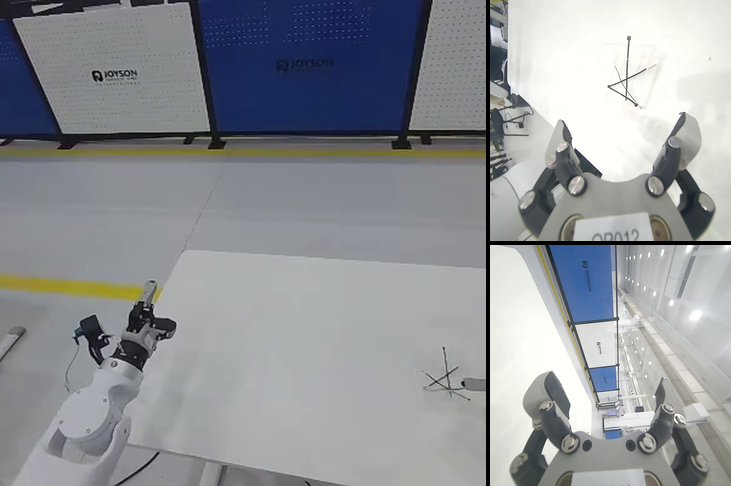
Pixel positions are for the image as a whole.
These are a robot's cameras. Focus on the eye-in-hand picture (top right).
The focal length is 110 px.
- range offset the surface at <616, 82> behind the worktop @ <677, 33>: 7.0 cm
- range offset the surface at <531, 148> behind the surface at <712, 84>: 249.0 cm
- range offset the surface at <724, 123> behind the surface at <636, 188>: 5.3 cm
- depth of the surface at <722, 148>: 12.5 cm
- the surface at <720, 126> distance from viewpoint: 12.3 cm
